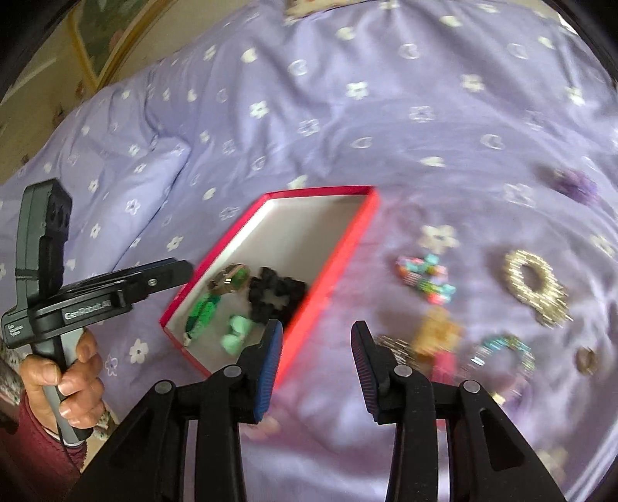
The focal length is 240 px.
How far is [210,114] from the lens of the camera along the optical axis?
53.2 cm

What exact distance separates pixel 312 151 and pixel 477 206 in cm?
33.7

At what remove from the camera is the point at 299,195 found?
373 mm

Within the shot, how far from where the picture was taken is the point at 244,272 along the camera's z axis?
0.981 ft

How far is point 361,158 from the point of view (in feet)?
1.214

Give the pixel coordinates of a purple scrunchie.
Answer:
(575,183)

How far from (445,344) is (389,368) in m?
0.098

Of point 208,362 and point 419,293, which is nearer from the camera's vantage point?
point 419,293

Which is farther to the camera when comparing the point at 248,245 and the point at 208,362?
the point at 248,245

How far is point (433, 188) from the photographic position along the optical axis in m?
0.273

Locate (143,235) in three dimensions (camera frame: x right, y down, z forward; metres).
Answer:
(-0.489, -0.084, 0.554)

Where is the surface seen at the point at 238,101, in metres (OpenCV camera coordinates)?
(-0.190, -0.411, 0.474)

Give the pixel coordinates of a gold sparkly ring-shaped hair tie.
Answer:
[535, 283]

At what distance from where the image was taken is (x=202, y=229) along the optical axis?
43.5cm

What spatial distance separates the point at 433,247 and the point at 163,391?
0.250 m

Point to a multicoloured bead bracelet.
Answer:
[425,276]

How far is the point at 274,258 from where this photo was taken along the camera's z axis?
313 millimetres

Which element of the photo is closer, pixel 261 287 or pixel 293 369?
pixel 293 369

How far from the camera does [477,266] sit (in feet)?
0.630

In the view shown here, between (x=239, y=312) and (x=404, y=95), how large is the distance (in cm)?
48.9
